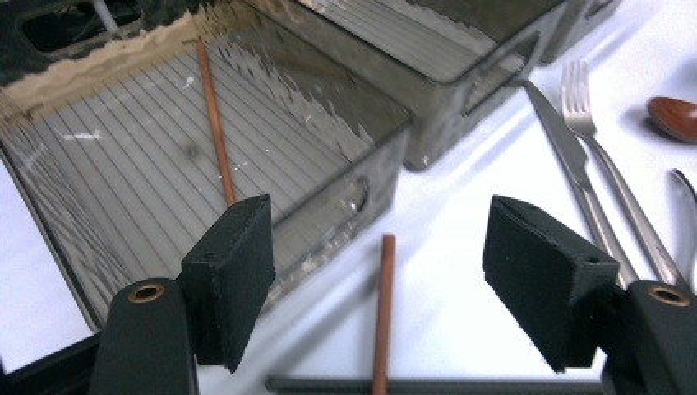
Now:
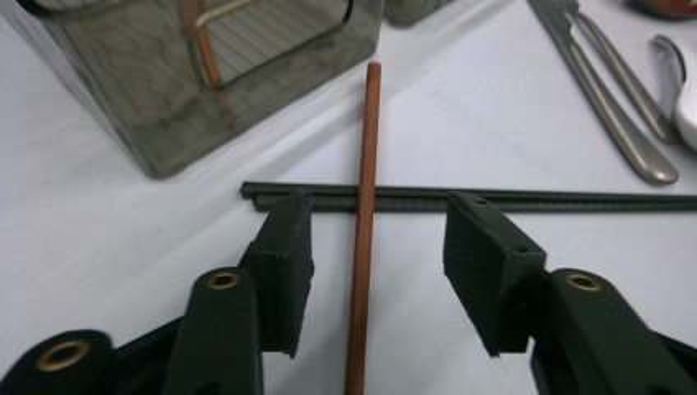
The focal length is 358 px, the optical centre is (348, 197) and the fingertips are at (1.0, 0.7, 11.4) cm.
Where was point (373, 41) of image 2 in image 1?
[390, 197]
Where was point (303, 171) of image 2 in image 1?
[321, 358]
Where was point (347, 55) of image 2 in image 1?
[365, 221]
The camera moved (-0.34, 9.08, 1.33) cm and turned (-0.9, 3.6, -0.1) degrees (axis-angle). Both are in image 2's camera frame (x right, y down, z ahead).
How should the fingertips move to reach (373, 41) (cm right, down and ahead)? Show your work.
Match in image 1: (390, 197)
Lens distortion: small
Without the rotation = (390, 197) rotated by (0.9, -3.6, 0.1) degrees = (367, 191)
Shift in y = 191 - 41 = 150 px
Pixels from centre = 191 - 197 = -6 px
Depth = (focal length * move down - pixels from centre * move ahead) / shift = (358 * 9.08 - (-6) * 1.33) / 150 = (3250.64 - (-7.98)) / 150 = 3258.62 / 150 = 21.7 cm
Right of the camera = (x - centre x) * depth / focal length = (373 - 348) * 21.7 / 358 = 1.5 cm
Down from the camera = (y - centre y) * depth / focal length = (41 - 197) * 21.7 / 358 = -9.5 cm
From the fingertips = (right, down, depth) - fingertips = (1.5, -9.5, 21.7) - (1.0, 0.7, 11.4) = (0.5, -10.2, 10.3) cm
Would the fingertips close on that exact spot? no
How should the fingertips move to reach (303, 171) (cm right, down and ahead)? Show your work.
Match in image 1: (321, 358)
Lens distortion: small
Without the rotation = (321, 358) rotated by (0.9, -3.6, 0.1) degrees = (298, 352)
Shift in y = 352 - 171 = 181 px
Pixels from centre = 352 - 197 = 155 px
Depth = (focal length * move down - pixels from centre * move ahead) / shift = (358 * 9.08 - 155 * 1.33) / 181 = (3250.64 - 206.15) / 181 = 3044.49 / 181 = 16.8 cm
Right of the camera = (x - centre x) * depth / focal length = (303 - 348) * 16.8 / 358 = -2.1 cm
Down from the camera = (y - centre y) * depth / focal length = (171 - 197) * 16.8 / 358 = -1.2 cm
From the fingertips = (right, down, depth) - fingertips = (-2.1, -1.2, 16.8) - (1.0, 0.7, 11.4) = (-3.1, -1.9, 5.4) cm
Would the fingertips close on that exact spot? no
